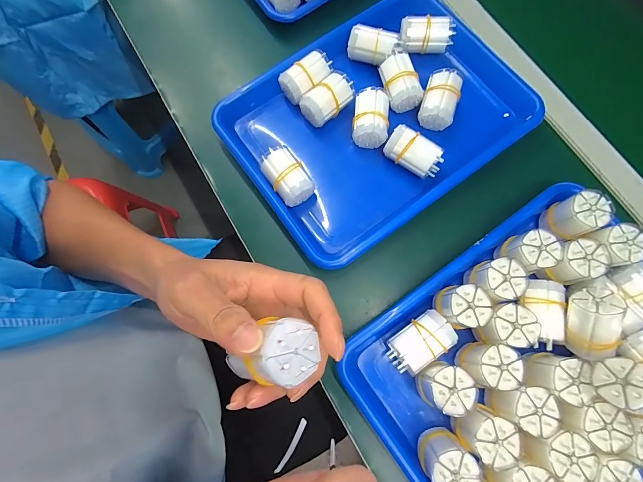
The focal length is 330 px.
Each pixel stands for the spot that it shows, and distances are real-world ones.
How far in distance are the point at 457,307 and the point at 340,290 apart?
124mm

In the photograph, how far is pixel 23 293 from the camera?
20.9 centimetres

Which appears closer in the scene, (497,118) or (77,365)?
(77,365)

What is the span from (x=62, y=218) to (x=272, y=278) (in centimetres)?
24.3

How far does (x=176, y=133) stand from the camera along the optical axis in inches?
44.23

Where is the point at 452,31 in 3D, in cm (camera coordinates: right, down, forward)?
(16.0, -25.7, 40.5)

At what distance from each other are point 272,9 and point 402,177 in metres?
0.279

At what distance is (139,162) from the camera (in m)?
1.176

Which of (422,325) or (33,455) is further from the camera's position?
(422,325)

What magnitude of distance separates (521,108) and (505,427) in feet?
1.146

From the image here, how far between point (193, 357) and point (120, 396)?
5.00 inches

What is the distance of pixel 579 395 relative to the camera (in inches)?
10.77

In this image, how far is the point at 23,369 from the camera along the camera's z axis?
21.7cm

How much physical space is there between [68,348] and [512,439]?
357 millimetres

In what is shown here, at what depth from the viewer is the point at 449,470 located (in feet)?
0.869

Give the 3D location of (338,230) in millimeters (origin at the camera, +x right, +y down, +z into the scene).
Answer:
(20, -12, 380)

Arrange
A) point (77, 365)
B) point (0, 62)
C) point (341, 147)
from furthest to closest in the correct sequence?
point (0, 62) → point (341, 147) → point (77, 365)

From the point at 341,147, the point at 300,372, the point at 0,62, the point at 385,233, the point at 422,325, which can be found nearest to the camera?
the point at 300,372

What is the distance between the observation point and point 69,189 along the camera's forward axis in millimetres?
340

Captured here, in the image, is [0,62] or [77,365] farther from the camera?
[0,62]

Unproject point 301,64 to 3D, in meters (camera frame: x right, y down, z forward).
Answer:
(-0.023, -0.207, 0.388)

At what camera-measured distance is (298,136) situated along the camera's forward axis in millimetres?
411

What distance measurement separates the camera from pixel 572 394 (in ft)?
0.908
